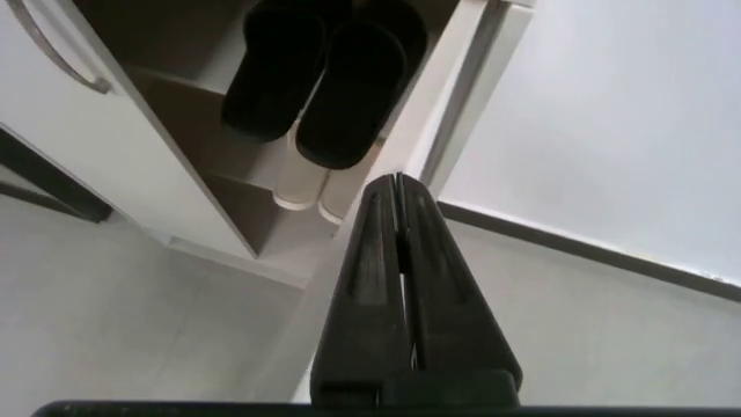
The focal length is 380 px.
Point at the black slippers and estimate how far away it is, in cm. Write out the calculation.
Position in the image: (359, 87)
Edge pixels: (247, 42), (399, 97)
Apparent span = √((399 − 247)² + (97 − 42)²) = 162 px
Actual span ≈ 18.8 cm
Distance = focal length × actual span / apparent span = 380 × 18.8 / 162 = 44.1 cm
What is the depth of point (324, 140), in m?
0.40
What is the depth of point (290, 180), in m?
0.63
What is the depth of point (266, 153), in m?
0.67
